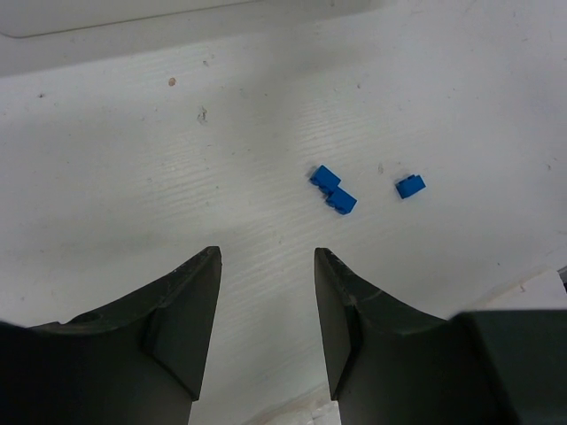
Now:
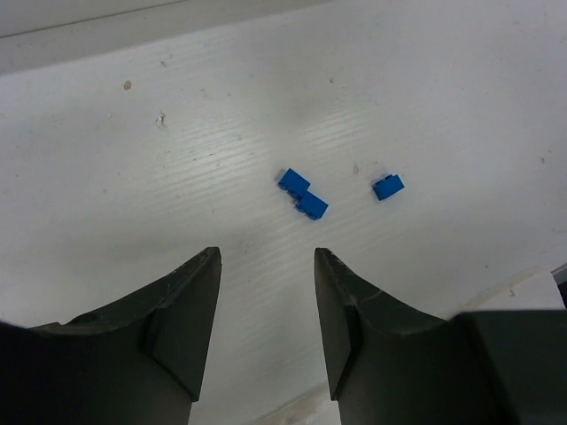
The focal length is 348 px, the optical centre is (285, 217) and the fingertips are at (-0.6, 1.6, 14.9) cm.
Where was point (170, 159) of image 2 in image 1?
[211, 153]
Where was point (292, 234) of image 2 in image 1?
[321, 227]
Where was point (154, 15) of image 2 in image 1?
[197, 18]
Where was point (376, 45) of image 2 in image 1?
[399, 55]
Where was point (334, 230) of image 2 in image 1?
[360, 225]
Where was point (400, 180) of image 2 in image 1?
[422, 180]
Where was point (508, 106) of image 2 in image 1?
[516, 116]
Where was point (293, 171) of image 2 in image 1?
[325, 168]
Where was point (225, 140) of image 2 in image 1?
[262, 137]
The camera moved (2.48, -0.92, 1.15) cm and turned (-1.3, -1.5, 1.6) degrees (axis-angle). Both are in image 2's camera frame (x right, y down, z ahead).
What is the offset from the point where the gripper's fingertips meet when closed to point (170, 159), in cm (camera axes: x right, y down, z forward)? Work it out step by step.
In image 1: (211, 153)
Lens distortion: small
Without the rotation = (211, 153) rotated by (1.3, 1.5, -1.6) degrees = (218, 147)
Parallax in x = 218 - 170 = 48 px
Pixels from centre = 218 - 285 = -67 px
Depth = (focal length × move right - pixels from centre × move ahead) / parallax = (348 × 2.48 - (-67) × 1.15) / 48 = (863.04 - (-77.05)) / 48 = 940.09 / 48 = 19.6 cm
Right of the camera = (x - centre x) × depth / focal length = (170 - 285) × 19.6 / 348 = -6.5 cm
Down from the camera = (y - centre y) × depth / focal length = (159 - 217) × 19.6 / 348 = -3.3 cm
From the fingertips = (right, down, depth) - fingertips = (-6.5, -3.3, 19.6) - (-0.6, 1.6, 14.9) = (-5.9, -4.9, 4.7) cm
Between the fingers? no
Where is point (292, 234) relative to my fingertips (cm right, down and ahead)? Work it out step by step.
In image 1: (321, 227)
Lens distortion: small
Without the rotation = (321, 227) rotated by (1.3, 1.5, -1.6) degrees = (330, 218)
Parallax in x = 330 - 292 = 38 px
Pixels from centre = 330 - 285 = 45 px
Depth = (focal length × move right - pixels from centre × move ahead) / parallax = (348 × 2.48 - 45 × 1.15) / 38 = (863.04 - 51.75) / 38 = 811.29 / 38 = 21.3 cm
Right of the camera = (x - centre x) × depth / focal length = (292 - 285) × 21.3 / 348 = 0.4 cm
Down from the camera = (y - centre y) × depth / focal length = (234 - 217) × 21.3 / 348 = 1.0 cm
From the fingertips = (right, down, depth) - fingertips = (0.4, 1.0, 21.3) - (-0.6, 1.6, 14.9) = (1.0, -0.6, 6.4) cm
Between the fingers? no
